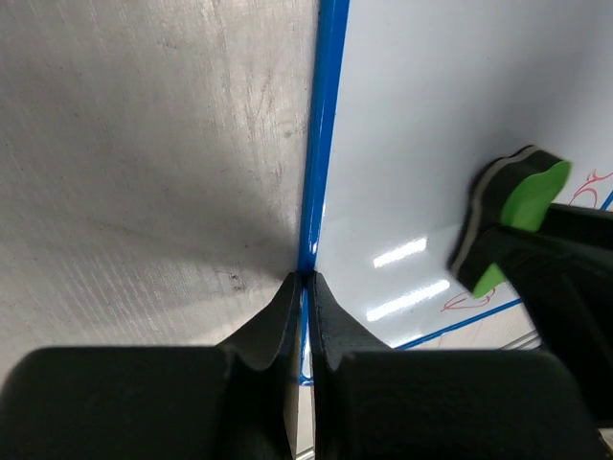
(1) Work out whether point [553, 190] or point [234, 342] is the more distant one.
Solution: Point [553, 190].
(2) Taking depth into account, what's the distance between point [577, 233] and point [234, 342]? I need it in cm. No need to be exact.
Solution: 16 cm.
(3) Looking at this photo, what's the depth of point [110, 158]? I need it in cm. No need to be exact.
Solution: 10 cm.
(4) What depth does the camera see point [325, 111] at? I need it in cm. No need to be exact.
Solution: 11 cm.
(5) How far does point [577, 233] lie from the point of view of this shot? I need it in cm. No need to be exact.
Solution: 16 cm.
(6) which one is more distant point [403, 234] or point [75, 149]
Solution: Point [403, 234].
